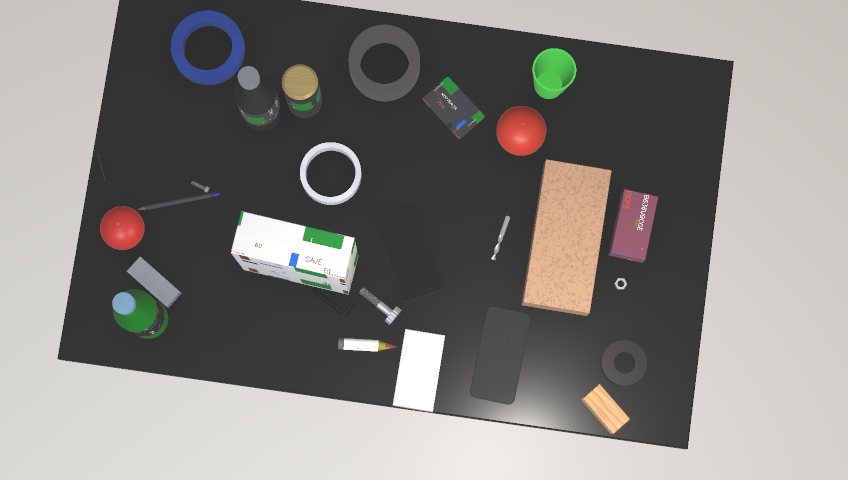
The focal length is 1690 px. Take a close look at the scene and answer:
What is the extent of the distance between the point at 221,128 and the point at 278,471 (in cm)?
83.3

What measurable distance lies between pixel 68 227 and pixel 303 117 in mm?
822

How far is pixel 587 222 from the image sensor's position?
8.302ft

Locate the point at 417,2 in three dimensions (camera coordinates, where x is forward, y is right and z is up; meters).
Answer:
(3.295, -0.013, 0.462)

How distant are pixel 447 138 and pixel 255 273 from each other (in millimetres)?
358

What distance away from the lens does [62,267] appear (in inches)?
126.53

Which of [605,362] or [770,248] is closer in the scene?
[605,362]

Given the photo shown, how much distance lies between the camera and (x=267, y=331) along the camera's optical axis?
2.550 m

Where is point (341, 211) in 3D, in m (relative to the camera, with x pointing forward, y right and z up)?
(2.577, -0.126, 0.043)

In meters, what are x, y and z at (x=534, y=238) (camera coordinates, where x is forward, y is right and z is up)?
(2.526, 0.165, 0.002)

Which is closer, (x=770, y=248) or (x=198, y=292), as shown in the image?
(x=198, y=292)

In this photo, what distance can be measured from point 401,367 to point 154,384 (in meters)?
0.826

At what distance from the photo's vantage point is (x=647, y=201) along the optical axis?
100.32 inches

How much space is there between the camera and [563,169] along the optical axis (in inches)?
100.05

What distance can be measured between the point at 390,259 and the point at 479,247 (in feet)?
0.448

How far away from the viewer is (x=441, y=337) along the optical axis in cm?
252.0

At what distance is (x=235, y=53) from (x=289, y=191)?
0.743ft

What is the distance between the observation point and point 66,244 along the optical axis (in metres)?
3.220

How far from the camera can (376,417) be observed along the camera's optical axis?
3.181 m

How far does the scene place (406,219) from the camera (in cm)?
256.8
